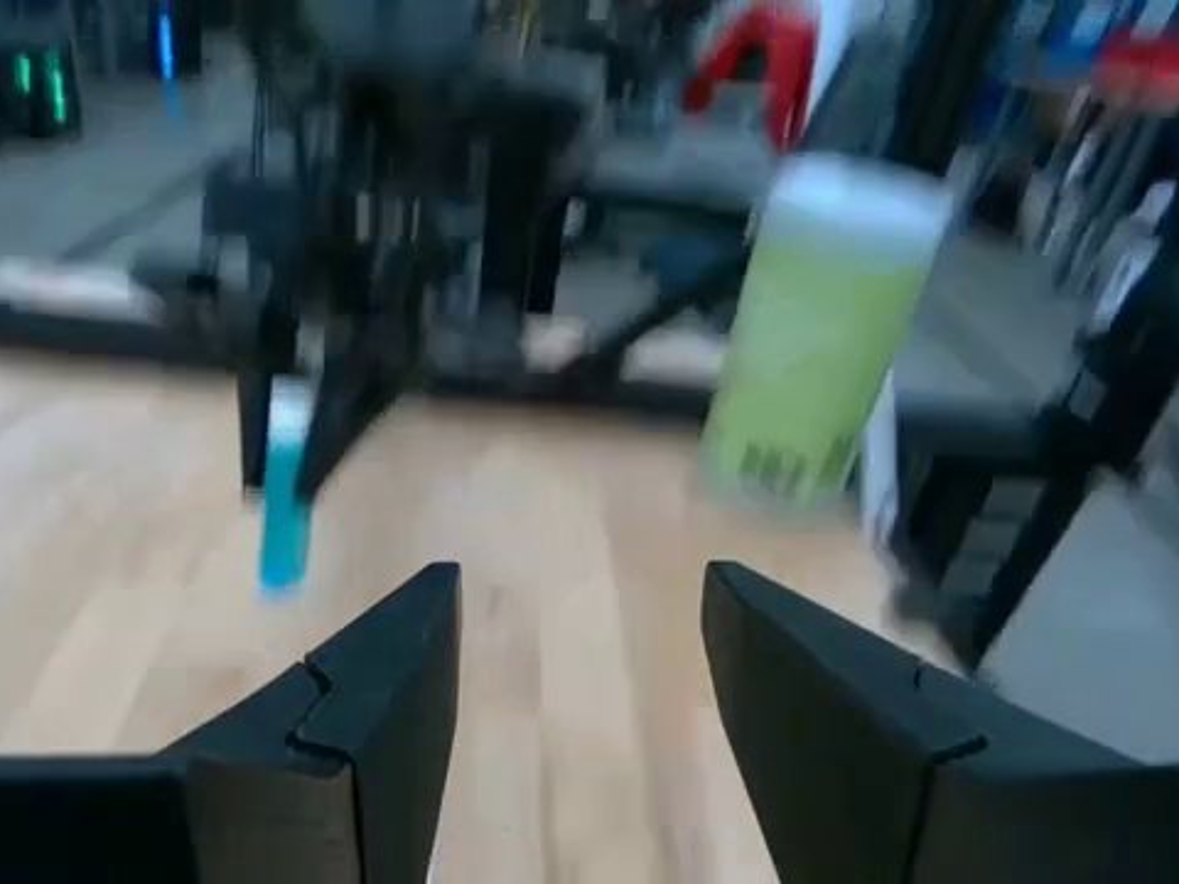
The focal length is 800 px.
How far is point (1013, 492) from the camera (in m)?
0.664
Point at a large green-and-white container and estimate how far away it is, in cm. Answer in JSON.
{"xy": [853, 224], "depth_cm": 46.0}
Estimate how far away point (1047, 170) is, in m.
4.866
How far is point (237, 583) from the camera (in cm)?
43.8
